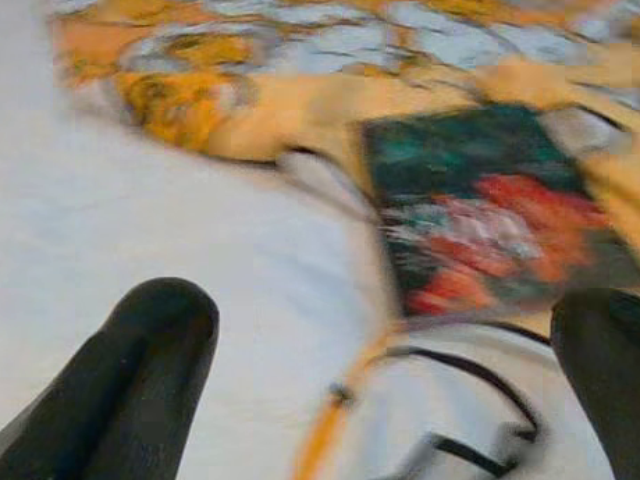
the spot at (505, 438) or the book near (489, 203) nearer to camera
Answer: The spot at (505, 438).
How much deeper does the spot at (208, 187) sit in the image than the spot at (381, 298)? A rough figure will do. Spell it out.
Answer: Four inches.
Camera distance of the spot at (299, 274)? A rough figure will do. Spell it out.
Answer: Fourteen inches.
Range to the spot at (603, 359)? A rough figure will do. Spell it out.
Answer: Three inches.
Does the spot at (505, 88) lie farther from the camera than the spot at (629, 152)? Reply YES or NO.
Answer: YES.
How far are the book near (489, 203) and the spot at (505, 438) from each other? A rough figure will do. Spell it out.
Answer: Six inches.
How far is the spot at (603, 359) to the spot at (505, 88)? A rough figure will do. Spell it out.
Answer: Sixteen inches.
